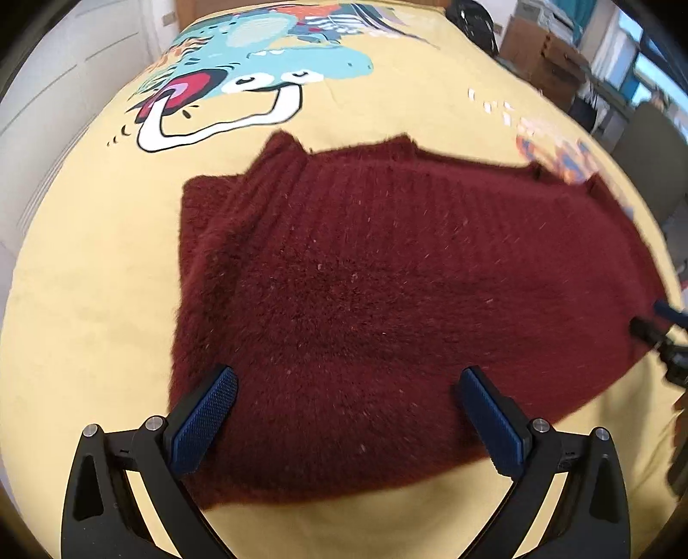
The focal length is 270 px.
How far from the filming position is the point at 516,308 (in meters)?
0.14

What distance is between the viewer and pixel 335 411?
110mm

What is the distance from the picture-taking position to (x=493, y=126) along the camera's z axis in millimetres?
285

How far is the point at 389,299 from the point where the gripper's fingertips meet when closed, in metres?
0.04

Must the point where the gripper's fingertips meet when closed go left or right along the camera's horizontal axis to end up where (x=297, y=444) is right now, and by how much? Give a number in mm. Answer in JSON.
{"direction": "left", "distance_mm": 22}

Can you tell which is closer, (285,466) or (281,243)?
(285,466)

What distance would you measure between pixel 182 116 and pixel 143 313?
11.82 inches

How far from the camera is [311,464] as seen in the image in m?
0.10

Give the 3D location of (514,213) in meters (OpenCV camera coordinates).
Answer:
(0.136, -0.063, 0.178)

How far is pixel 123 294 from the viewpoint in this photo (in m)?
0.15

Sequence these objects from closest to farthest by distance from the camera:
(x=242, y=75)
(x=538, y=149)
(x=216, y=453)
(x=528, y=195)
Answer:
1. (x=216, y=453)
2. (x=528, y=195)
3. (x=538, y=149)
4. (x=242, y=75)

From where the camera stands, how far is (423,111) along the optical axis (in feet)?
0.90

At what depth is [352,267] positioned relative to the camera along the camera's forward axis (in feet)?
0.46

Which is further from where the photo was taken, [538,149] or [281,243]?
[538,149]

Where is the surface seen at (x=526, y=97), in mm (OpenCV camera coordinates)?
(468, -503, 427)

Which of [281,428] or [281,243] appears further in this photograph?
[281,243]

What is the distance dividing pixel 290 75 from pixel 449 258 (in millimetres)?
398

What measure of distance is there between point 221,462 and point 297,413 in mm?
46

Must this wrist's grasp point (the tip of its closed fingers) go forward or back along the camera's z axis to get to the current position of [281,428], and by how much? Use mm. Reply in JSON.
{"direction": "back", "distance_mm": 26}

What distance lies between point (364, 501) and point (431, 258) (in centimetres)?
14.3

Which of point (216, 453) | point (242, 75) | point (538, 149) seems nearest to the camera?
point (216, 453)

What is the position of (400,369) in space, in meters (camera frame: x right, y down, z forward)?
(0.026, 0.038, 0.123)

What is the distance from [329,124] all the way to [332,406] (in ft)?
0.87

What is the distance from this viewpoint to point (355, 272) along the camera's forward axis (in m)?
0.14

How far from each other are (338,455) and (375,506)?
0.157 ft

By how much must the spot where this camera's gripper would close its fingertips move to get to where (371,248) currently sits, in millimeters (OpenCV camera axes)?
(14, -58, 16)

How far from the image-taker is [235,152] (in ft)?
0.72
